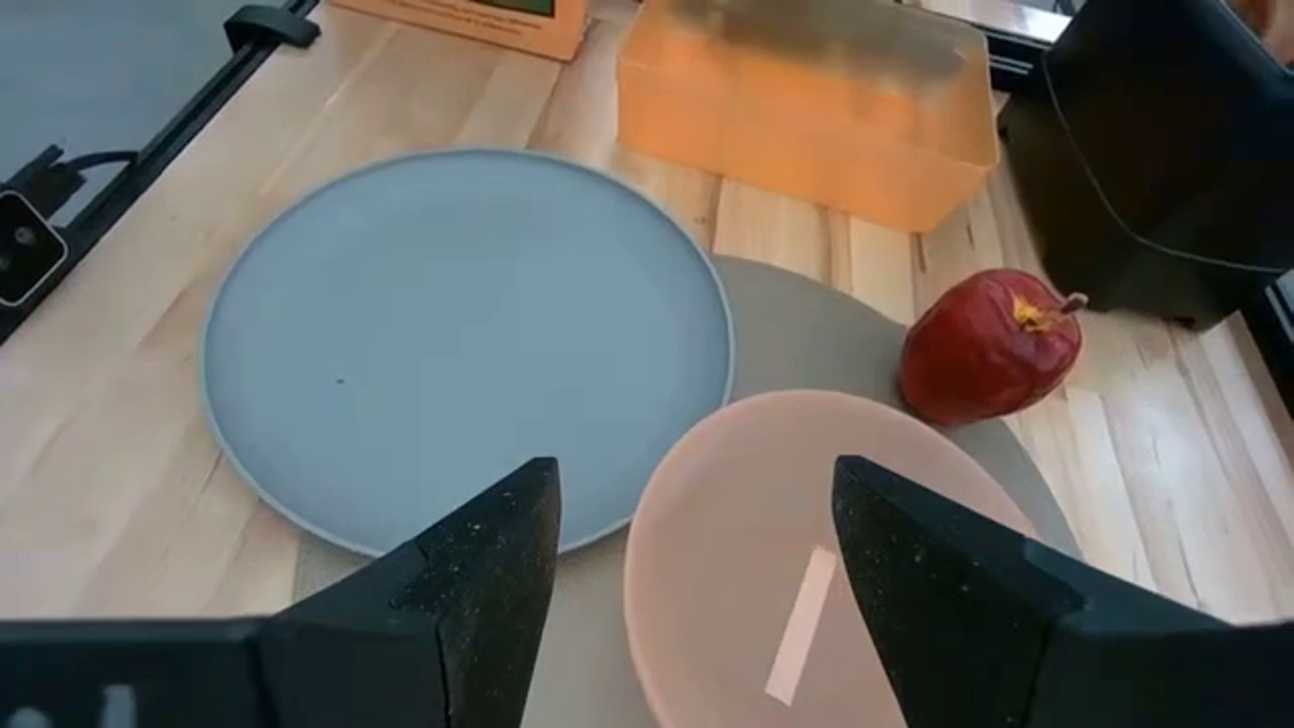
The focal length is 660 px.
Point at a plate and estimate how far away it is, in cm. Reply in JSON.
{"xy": [470, 322], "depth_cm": 35.2}
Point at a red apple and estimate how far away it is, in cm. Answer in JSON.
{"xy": [995, 340], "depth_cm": 31.2}
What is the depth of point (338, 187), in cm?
38.5
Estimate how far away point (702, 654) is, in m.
0.273
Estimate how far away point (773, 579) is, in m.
0.299
